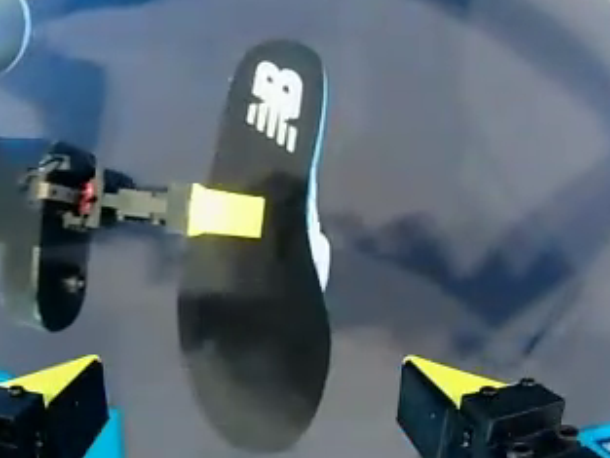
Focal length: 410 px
How far does the camera sit from the point at 601,246? A rough figure will do.
448 mm
Tell me how far into the scene the point at 279,262 sits, measured from the camera. A rough figure will do.
224 mm
What depth would a depth sensor at the camera report for the point at 158,318? A rough figure will do.
478 mm
Estimate, in the real 3D scene, the distance from the point at 573,90 to the point at 123,256. A rough figure will do.
643 mm
Does the point at 573,90 or the point at 53,271 sit farther from the camera?
The point at 573,90
Please report the distance between the lens and the point at 283,49. A rough figure will do.
246 mm
